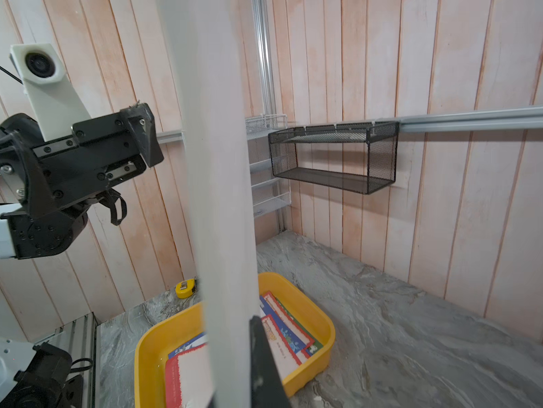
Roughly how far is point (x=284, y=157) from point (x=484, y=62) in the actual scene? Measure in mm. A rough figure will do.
roughly 498 millimetres
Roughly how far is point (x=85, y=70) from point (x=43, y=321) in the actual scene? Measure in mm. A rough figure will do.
roughly 634 millimetres
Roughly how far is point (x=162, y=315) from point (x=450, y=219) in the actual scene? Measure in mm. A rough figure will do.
roughly 739 millimetres
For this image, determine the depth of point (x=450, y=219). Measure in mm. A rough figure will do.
roughly 551 millimetres
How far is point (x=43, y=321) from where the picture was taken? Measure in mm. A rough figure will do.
roughly 563 millimetres
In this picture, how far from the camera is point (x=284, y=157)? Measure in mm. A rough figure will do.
roughly 799 millimetres
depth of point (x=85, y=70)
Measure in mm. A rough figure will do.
roughly 541 millimetres
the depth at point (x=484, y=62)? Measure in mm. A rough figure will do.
roughly 443 millimetres
